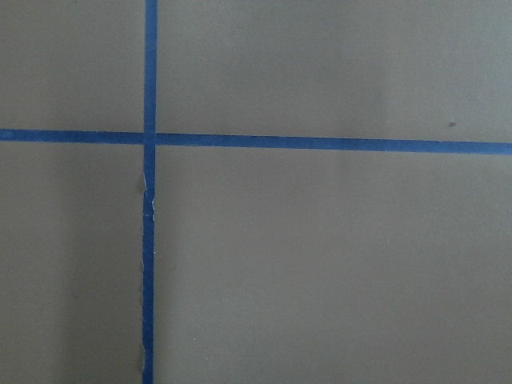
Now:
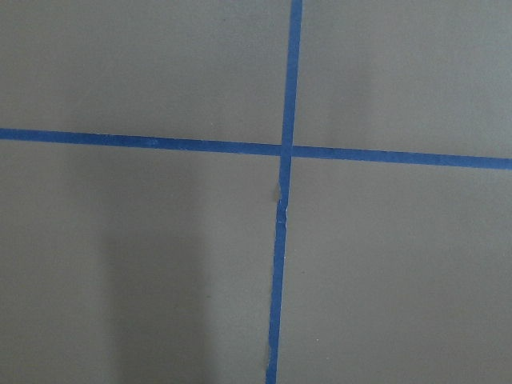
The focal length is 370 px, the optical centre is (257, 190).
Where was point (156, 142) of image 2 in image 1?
[9, 133]
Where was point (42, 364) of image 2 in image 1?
out of view
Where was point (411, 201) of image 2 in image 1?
[286, 188]
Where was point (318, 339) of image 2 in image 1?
[195, 338]
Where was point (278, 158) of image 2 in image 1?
[142, 146]
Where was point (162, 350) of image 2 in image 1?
[30, 355]
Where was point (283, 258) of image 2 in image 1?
[153, 253]
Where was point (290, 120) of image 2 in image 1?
[152, 106]
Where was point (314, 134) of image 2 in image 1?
[179, 120]
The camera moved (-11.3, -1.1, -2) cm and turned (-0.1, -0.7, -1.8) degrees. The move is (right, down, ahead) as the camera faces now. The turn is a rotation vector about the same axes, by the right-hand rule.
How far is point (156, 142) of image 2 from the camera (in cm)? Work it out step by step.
Same point in image 1: (9, 133)
Lens distortion: small
With the camera's turn undone = (9, 133) rotated by (0.1, 0.7, 1.8) degrees = (17, 125)
Shift in x = 17 - 156 = -139 px
Pixels from centre = 17 - 257 = -240 px
Depth = (focal length × move right - pixels from centre × move ahead) / shift = (370 × (-11.3) - (-240) × (-2)) / (-139) = (-4181 - 480) / (-139) = -4661 / (-139) = 33.5 cm
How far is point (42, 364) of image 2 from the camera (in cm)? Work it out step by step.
Same point in image 1: out of view, so can't triangulate
Depth by eye ≈ 34.8 cm
